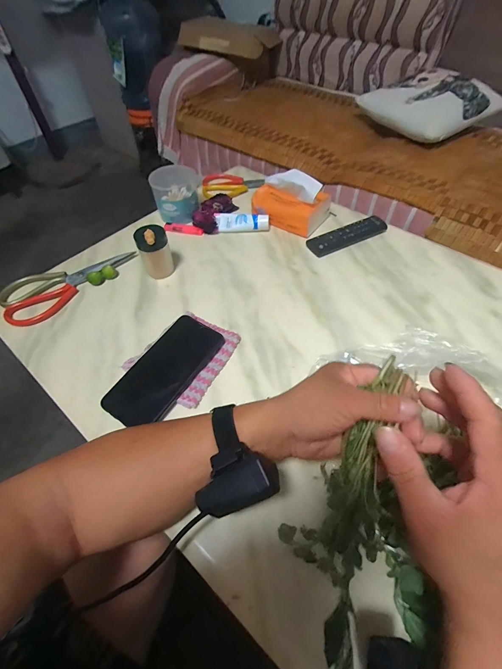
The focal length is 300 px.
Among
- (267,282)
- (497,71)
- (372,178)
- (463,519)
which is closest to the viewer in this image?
(463,519)

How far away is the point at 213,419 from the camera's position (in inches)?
11.84

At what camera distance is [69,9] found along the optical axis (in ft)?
4.422

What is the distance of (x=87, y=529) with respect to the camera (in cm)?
26.1

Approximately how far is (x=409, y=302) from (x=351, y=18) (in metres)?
1.518

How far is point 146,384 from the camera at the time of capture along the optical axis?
0.393m

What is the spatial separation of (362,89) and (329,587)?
1.830 meters

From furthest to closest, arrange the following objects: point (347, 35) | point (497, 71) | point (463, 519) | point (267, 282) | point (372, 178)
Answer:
point (347, 35)
point (497, 71)
point (372, 178)
point (267, 282)
point (463, 519)

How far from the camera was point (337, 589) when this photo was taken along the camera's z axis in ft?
0.908

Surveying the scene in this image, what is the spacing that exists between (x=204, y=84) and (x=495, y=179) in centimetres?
126.4

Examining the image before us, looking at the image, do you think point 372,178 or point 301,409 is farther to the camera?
point 372,178

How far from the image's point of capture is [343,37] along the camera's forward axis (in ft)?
4.363

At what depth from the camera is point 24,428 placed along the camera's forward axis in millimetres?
1018

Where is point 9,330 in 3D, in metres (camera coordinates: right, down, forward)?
(-0.361, -0.006, 0.450)

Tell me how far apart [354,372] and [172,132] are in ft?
5.495

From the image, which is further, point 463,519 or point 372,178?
point 372,178

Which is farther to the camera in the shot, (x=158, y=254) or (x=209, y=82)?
(x=209, y=82)

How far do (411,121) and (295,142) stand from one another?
41.7 centimetres

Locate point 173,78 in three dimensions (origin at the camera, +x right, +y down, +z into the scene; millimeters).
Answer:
(-330, -1093, 1283)

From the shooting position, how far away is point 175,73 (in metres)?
1.279

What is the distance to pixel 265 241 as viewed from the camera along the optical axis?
59.3 centimetres

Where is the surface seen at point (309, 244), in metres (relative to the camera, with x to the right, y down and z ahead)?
(0.110, -0.169, 0.568)

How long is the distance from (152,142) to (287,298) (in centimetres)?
188.5
